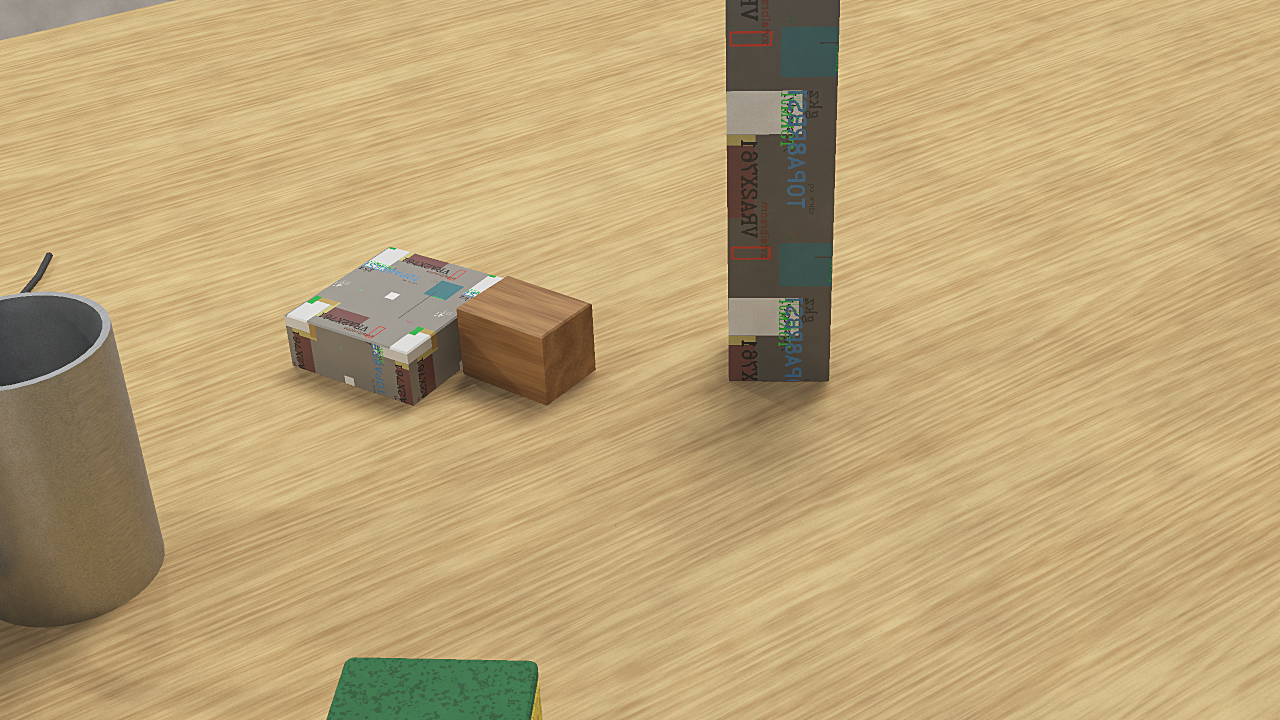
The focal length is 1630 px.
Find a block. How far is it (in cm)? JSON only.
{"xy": [527, 339], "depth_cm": 74.5}
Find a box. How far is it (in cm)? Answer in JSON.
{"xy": [387, 325], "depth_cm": 76.9}
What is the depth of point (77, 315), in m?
0.642
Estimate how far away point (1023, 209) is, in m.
0.913
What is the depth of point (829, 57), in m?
0.684
